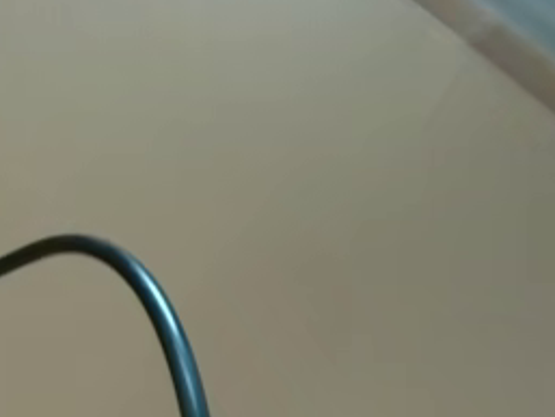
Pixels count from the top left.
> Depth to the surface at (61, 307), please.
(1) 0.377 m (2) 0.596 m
2
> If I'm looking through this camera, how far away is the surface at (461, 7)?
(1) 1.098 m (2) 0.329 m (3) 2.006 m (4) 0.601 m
4
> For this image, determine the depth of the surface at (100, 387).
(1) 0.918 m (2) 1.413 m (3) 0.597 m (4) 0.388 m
3
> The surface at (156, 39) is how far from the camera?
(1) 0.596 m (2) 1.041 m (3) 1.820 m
1
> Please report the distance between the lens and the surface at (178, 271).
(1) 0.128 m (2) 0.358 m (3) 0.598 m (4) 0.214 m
3
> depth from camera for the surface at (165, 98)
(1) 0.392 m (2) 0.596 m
2
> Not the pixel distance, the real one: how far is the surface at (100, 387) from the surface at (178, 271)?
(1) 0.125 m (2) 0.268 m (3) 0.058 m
1
